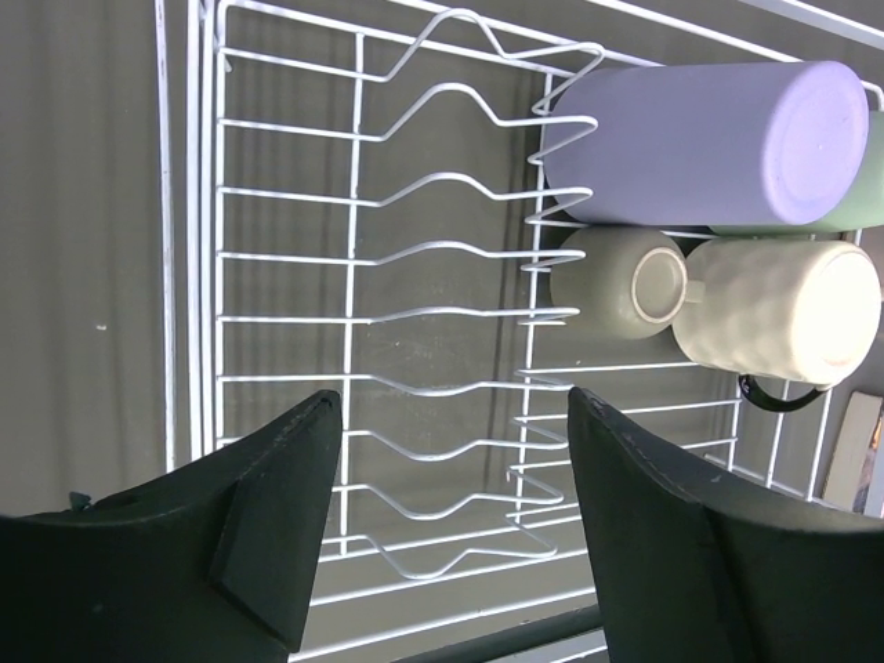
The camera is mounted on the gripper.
Which way, left or right in the image, would the cream mug at (x=781, y=311) be shoved if the olive-tan mug at (x=615, y=283) were pushed straight into it?
Answer:
right
If a tool must reach the olive-tan mug at (x=615, y=283) from the side facing the cream mug at (x=781, y=311), is that left or right, from the camera's view?
Answer:
right
Which way should the gripper drift, left or right, to steer clear of the tumbler?
Answer:
left
If the tumbler slid sideways at a constant speed, which way, left or right, would get it out of the photo sooner?
Answer:
right
